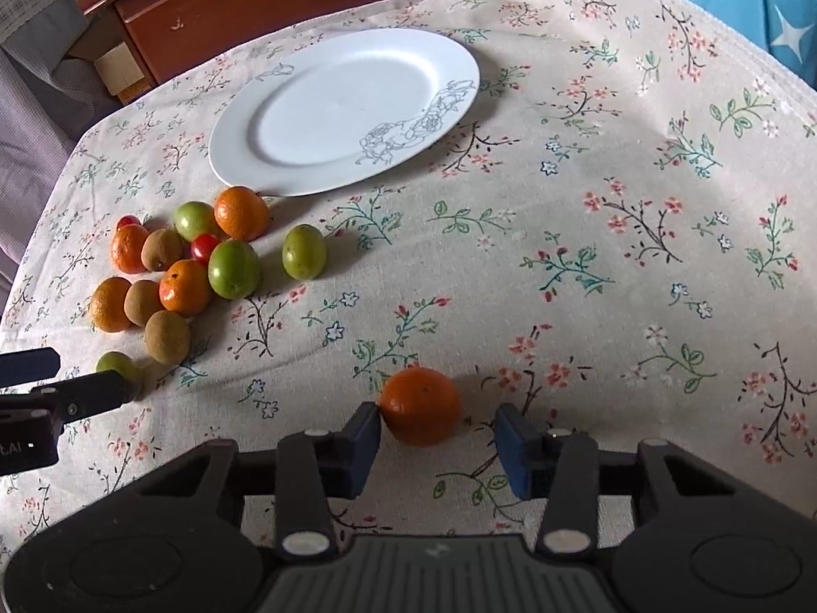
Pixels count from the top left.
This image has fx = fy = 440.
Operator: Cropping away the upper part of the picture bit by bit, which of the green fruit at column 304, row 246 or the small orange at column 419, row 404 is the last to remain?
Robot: The small orange.
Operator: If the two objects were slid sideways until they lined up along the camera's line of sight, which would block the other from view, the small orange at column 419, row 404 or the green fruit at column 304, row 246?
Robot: The small orange.
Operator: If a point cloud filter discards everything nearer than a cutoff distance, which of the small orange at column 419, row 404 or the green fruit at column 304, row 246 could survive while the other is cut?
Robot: The green fruit.
